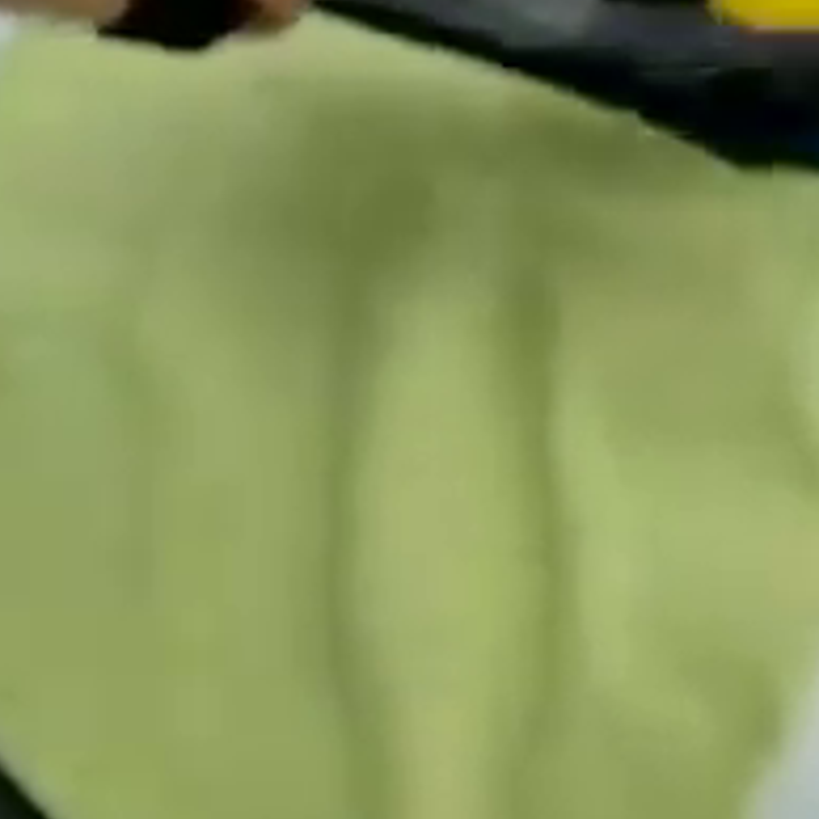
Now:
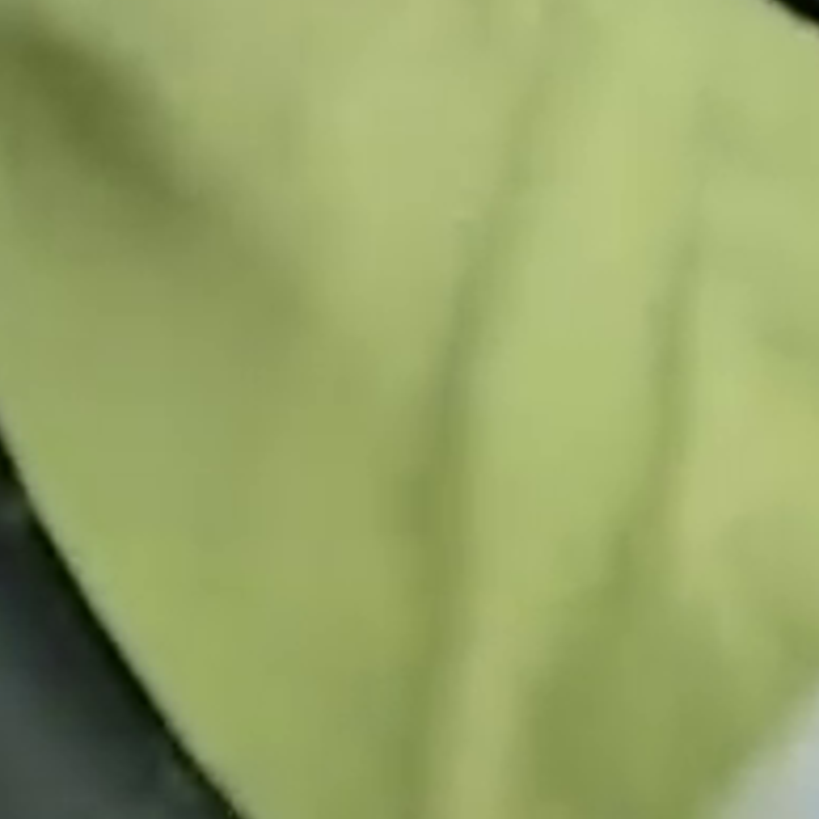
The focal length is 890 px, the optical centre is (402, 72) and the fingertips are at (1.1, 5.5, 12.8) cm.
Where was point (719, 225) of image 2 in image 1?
[562, 317]
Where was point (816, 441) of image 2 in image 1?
[707, 503]
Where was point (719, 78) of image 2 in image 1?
[531, 177]
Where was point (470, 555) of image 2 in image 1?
[393, 691]
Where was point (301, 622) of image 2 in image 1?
[248, 790]
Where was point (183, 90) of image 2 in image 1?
[31, 298]
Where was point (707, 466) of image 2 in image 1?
[601, 558]
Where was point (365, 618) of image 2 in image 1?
[307, 772]
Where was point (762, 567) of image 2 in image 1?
[682, 640]
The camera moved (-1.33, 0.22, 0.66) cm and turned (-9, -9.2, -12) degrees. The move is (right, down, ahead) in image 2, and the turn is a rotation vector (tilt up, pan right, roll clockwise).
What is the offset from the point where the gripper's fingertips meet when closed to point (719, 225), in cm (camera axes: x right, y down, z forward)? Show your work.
In image 1: (562, 317)
Lens distortion: too large to triangulate
Depth by eye ≈ 19.7 cm
Right of the camera ≈ 7.4 cm
Down from the camera ≈ 3.6 cm
From the fingertips = (right, down, depth) - fingertips = (7.4, 3.6, 19.7) - (1.1, 5.5, 12.8) = (6.3, -1.9, 6.9) cm
Is that point where the fingertips would close? no
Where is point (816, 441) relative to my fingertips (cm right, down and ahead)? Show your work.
In image 1: (707, 503)
Lens distortion: too large to triangulate
Depth by eye ≈ 15.6 cm
Right of the camera ≈ 8.4 cm
Down from the camera ≈ 7.5 cm
From the fingertips = (right, down, depth) - fingertips = (8.4, 7.5, 15.6) - (1.1, 5.5, 12.8) = (7.3, 2.0, 2.8) cm
Is that point where the fingertips would close? no
